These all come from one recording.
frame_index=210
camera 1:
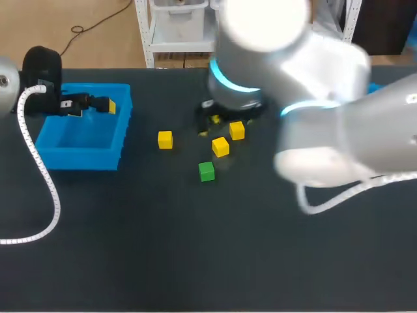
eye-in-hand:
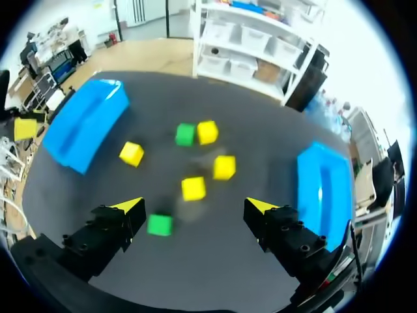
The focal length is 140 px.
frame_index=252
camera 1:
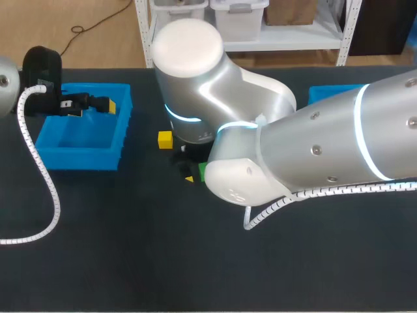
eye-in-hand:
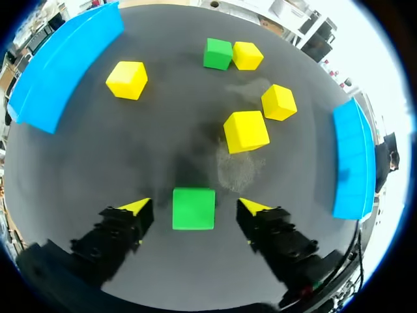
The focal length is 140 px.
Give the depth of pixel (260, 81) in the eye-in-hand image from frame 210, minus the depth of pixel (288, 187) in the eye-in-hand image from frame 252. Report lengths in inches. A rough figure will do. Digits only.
48
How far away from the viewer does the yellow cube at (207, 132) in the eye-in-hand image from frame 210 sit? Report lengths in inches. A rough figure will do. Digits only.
10
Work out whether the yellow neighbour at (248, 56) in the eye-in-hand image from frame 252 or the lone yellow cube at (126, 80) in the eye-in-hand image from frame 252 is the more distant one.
yellow neighbour
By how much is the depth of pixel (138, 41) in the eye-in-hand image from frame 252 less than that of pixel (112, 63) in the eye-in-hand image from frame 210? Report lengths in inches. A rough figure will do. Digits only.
61
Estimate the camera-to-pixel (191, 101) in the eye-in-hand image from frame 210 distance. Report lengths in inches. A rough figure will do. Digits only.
13
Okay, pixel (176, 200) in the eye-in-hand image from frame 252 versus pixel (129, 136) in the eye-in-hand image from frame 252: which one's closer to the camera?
pixel (176, 200) in the eye-in-hand image from frame 252
